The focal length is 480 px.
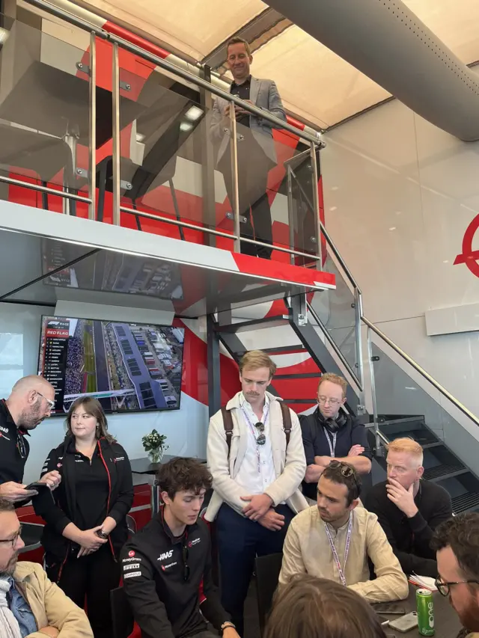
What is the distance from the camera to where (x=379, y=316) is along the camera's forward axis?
639 cm

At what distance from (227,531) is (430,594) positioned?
122cm

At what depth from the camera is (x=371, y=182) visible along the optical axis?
6.65 m

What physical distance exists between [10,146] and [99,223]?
1.75 ft

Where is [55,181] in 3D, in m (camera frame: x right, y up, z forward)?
(-0.93, 0.70, 2.43)

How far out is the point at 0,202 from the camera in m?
2.12

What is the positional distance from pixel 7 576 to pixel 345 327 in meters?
3.62

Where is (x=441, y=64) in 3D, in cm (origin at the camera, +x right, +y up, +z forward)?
(179, 226, 427)

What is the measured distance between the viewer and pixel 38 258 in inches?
106

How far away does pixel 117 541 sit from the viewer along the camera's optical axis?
8.78 feet

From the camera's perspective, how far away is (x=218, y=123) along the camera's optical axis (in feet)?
10.6

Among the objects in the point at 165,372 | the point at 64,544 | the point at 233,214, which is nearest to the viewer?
the point at 64,544

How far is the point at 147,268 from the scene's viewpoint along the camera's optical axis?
2.99 metres

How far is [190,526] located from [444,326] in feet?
14.3

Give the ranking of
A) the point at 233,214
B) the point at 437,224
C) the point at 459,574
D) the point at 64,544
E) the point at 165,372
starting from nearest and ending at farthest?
the point at 459,574 → the point at 64,544 → the point at 233,214 → the point at 165,372 → the point at 437,224

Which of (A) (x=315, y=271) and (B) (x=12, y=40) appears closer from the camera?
(B) (x=12, y=40)

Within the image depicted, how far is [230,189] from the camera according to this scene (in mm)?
3252

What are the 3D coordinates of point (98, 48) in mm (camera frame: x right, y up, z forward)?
(-767, 1474, 2611)

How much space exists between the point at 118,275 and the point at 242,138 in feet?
4.21

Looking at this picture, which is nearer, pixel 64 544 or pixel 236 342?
pixel 64 544

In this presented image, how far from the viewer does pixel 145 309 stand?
4605 millimetres

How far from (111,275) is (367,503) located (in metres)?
2.13

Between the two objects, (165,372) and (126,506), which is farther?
(165,372)
